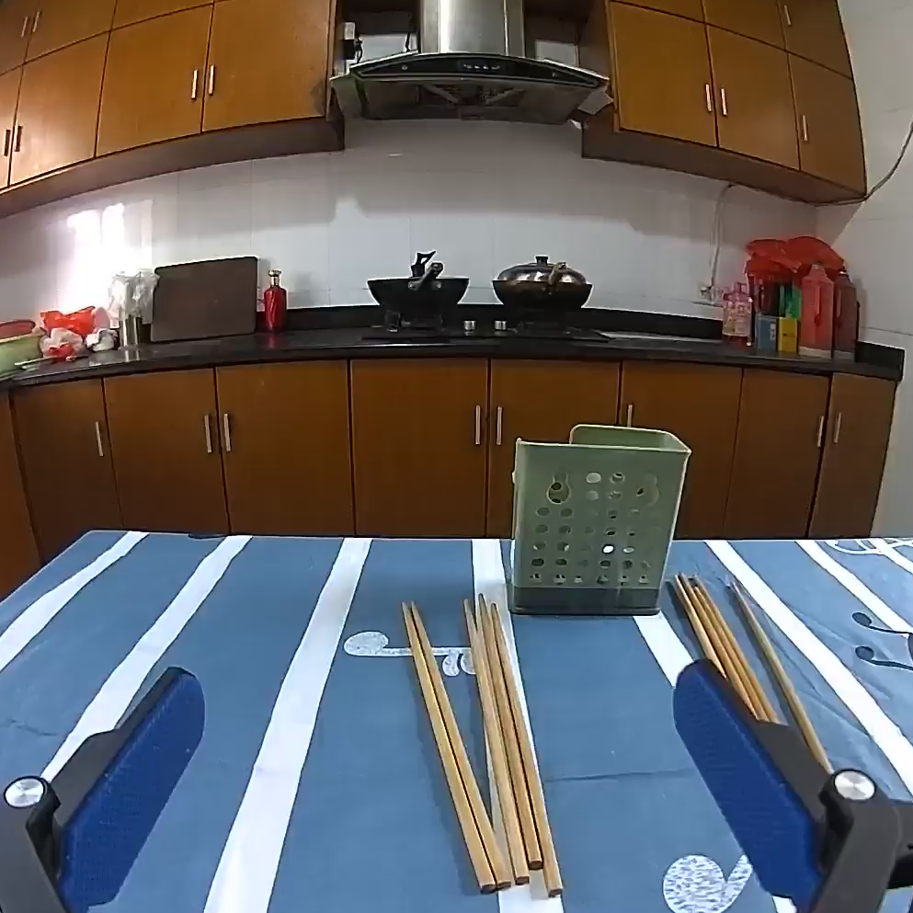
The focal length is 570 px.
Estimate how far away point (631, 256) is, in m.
1.93
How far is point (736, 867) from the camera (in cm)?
20.7
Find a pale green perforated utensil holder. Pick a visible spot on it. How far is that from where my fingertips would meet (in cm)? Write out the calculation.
Where the fingertips would meet: pixel (438, 653), depth ≈ 13.1 cm
Pale green perforated utensil holder: pixel (597, 500), depth ≈ 41.3 cm
Forward = object depth - fingertip depth = 41.3 - 13.1 = 28.2 cm
Right of the fingertips ≈ 11.8 cm
Down from the fingertips ≈ -3.9 cm
Distance = sqrt(forward^2 + right^2 + down^2) = sqrt(28.2^2 + 11.8^2 + (-3.9)^2) = 30.8 cm
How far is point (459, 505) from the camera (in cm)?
162.4
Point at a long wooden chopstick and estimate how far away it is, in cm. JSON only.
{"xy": [499, 761], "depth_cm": 29.0}
